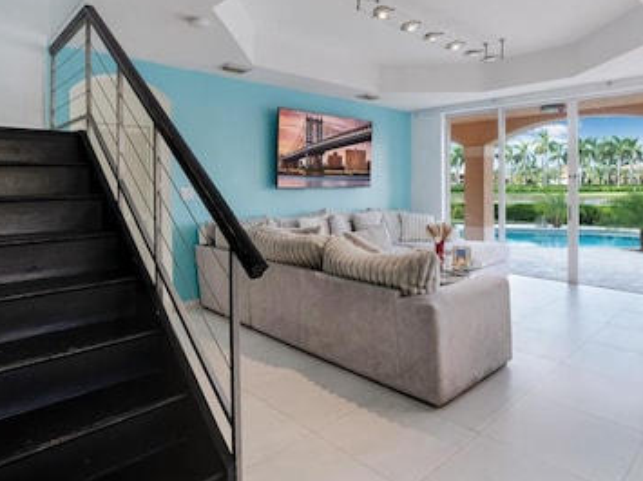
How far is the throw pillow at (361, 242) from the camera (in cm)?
355.0
